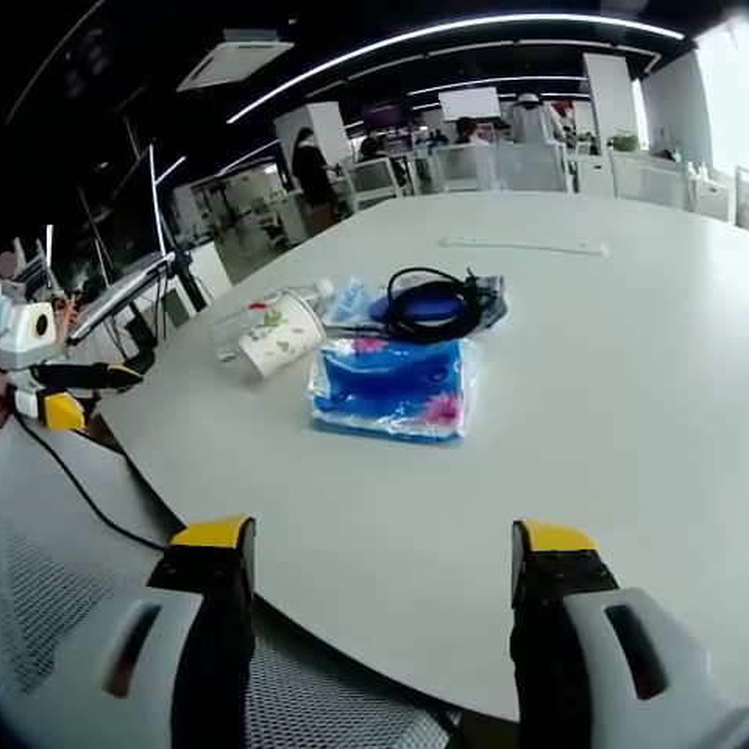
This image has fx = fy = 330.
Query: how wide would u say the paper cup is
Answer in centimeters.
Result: 8.5cm.
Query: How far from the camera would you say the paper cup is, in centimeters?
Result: 33.7cm.
